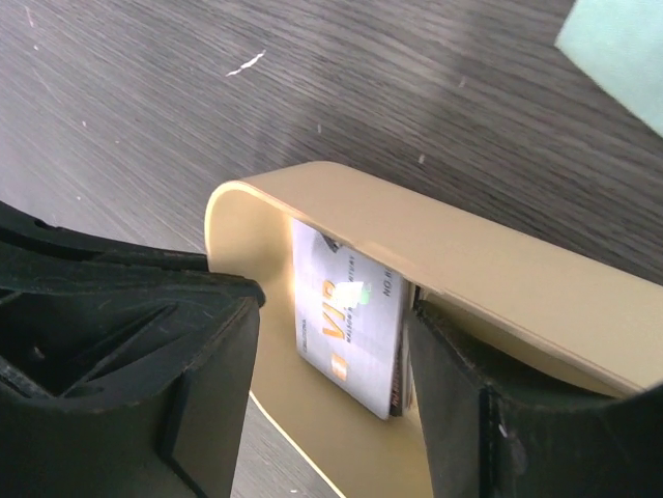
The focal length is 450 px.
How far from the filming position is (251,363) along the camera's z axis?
0.445 feet

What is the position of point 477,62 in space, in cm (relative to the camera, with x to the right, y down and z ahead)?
(4.0, -5.1, 12.3)

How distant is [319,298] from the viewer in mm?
169

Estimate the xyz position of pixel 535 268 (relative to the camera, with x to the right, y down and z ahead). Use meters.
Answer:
(0.052, 0.005, 0.113)

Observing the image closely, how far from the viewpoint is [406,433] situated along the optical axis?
0.175 metres

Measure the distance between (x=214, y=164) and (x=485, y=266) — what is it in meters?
0.146

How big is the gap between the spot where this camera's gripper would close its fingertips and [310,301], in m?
0.026

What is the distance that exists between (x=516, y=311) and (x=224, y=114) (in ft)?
0.494

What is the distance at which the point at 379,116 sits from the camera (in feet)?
0.489

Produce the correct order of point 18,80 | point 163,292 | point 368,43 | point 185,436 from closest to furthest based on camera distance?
point 185,436 → point 368,43 → point 163,292 → point 18,80

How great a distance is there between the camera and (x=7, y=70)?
320 mm

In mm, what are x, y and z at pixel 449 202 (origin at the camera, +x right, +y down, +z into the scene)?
(38, -15, 145)

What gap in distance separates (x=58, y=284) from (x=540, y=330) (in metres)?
0.136

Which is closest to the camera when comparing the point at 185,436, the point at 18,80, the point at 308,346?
the point at 185,436

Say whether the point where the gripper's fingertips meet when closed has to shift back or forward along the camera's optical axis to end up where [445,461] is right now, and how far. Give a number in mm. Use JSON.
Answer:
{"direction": "back", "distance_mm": 52}

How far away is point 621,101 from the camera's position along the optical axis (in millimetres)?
104

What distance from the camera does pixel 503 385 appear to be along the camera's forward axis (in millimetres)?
75

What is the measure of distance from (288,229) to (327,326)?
0.041 metres

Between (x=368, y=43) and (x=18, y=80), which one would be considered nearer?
(x=368, y=43)

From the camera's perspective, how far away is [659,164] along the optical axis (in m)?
0.106

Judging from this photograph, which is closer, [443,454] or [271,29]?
[443,454]

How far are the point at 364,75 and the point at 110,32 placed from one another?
15.4 centimetres

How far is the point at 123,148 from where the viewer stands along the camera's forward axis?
0.860 ft

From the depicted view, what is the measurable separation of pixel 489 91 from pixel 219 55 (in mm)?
114

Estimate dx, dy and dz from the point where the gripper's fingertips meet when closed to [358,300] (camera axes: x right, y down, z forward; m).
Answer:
(0.010, -0.002, 0.006)

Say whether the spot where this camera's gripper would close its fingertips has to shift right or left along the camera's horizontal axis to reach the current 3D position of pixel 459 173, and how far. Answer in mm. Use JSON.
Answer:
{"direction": "right", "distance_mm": 40}

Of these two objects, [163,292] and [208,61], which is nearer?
[163,292]
